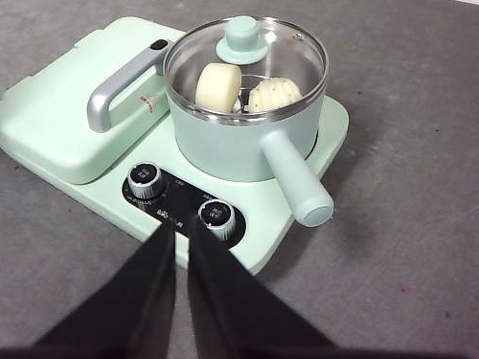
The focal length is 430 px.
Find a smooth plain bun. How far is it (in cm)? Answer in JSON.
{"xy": [217, 85], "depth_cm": 43.7}
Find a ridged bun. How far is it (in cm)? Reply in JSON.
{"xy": [275, 95], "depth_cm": 41.7}
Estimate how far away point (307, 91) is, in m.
0.415
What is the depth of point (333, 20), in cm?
70.7
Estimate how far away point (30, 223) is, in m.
0.488
